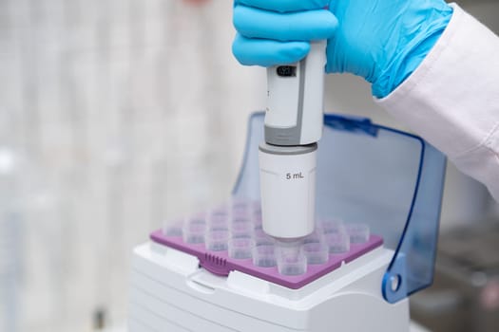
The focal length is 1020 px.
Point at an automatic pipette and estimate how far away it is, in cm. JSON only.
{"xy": [293, 146], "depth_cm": 55.7}
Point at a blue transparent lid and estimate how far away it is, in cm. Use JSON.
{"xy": [374, 191], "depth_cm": 64.7}
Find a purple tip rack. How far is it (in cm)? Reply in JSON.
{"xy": [264, 273], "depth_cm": 55.5}
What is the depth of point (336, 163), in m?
0.666
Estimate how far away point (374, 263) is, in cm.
59.1
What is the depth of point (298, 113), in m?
0.551
